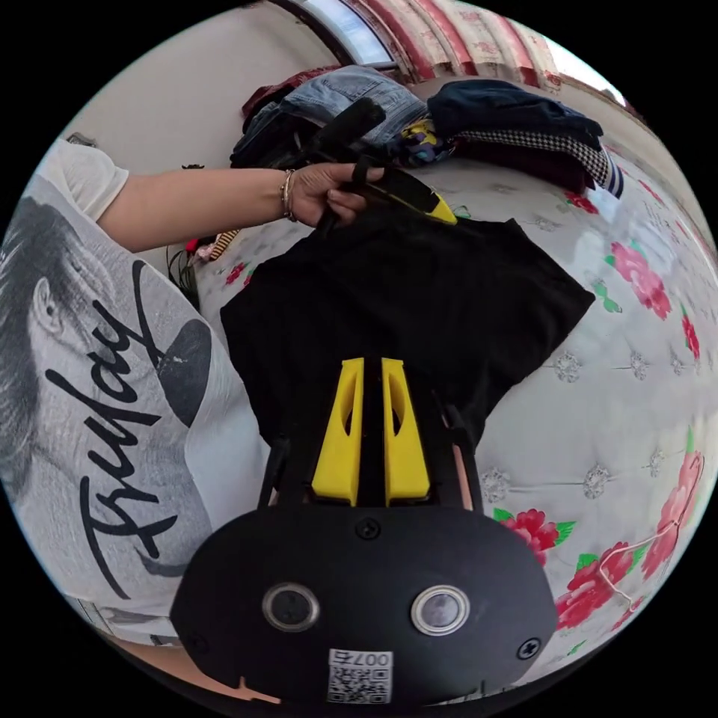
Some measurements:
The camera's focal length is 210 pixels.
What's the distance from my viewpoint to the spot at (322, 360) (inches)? 9.9 inches.
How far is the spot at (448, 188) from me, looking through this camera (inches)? 11.7 inches.
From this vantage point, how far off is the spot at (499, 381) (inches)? 6.7 inches.
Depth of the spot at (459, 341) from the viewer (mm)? 197 millimeters.
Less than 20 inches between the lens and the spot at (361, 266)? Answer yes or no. Yes.
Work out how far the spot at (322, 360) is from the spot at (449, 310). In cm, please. 15.8 centimeters.
